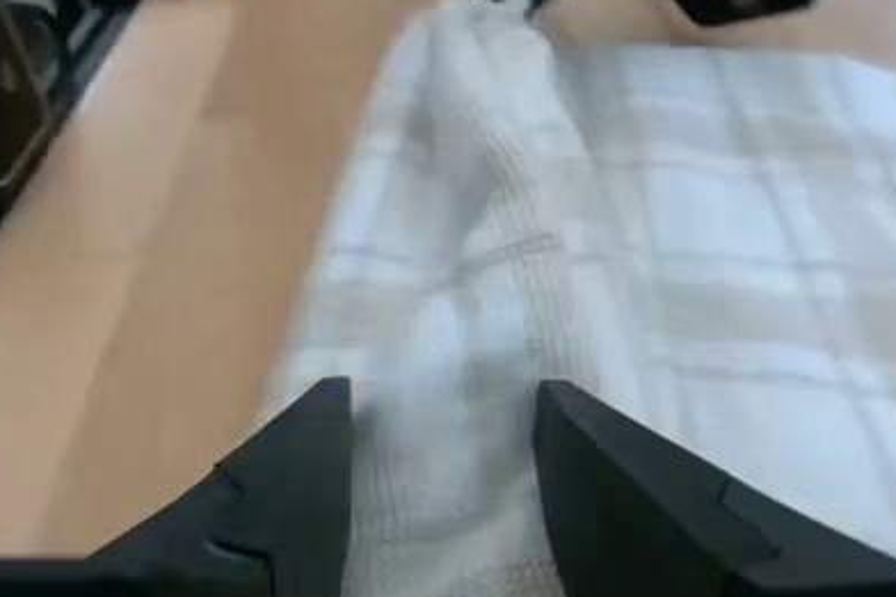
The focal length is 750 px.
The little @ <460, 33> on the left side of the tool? nope
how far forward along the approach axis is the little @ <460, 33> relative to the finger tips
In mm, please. 145
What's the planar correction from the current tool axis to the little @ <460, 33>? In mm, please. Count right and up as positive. (13, 46)
